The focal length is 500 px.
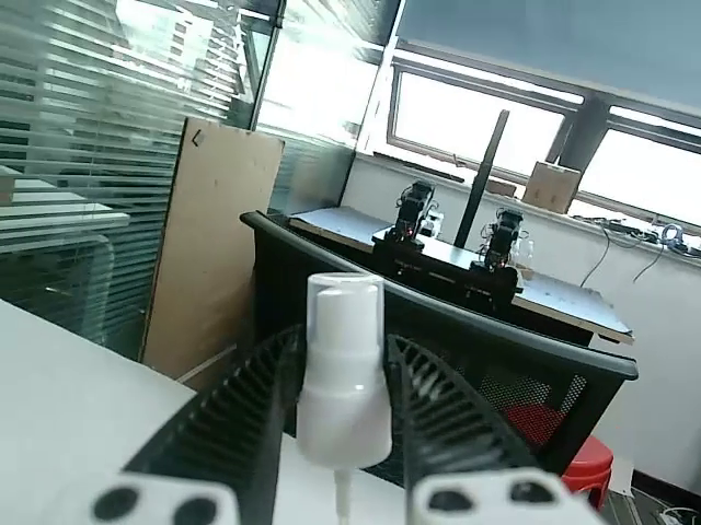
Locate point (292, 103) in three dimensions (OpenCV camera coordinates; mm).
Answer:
(-145, -433, 1414)

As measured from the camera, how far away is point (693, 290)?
1808mm

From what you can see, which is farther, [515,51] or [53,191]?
[515,51]

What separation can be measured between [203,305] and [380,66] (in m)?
1.270

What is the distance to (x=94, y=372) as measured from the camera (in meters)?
0.560

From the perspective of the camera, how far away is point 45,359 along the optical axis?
559 mm

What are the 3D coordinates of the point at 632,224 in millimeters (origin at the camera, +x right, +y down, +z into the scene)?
(1125, -120, 1949)

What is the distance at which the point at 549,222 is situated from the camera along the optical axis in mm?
1972

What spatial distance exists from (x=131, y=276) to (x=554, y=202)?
1.579m

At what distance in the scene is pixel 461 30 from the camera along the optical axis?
200.2cm

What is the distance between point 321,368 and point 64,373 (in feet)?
1.720

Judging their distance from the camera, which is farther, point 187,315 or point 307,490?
point 187,315

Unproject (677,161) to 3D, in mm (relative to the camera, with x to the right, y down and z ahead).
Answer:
(1279, -362, 1913)

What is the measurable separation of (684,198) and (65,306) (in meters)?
2.114

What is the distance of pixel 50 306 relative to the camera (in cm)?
95.9

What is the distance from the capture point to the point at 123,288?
1.094m

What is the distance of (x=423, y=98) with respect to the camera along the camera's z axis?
220.3 centimetres

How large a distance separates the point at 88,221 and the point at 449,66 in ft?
5.263

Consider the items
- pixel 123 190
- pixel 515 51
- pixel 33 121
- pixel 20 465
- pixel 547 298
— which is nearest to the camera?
pixel 20 465

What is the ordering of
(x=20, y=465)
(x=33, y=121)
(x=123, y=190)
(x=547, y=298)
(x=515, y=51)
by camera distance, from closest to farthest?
(x=20, y=465) → (x=33, y=121) → (x=123, y=190) → (x=547, y=298) → (x=515, y=51)

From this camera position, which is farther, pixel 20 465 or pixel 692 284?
pixel 692 284

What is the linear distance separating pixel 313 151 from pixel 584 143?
110.0 cm

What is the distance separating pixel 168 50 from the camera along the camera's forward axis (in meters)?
0.976
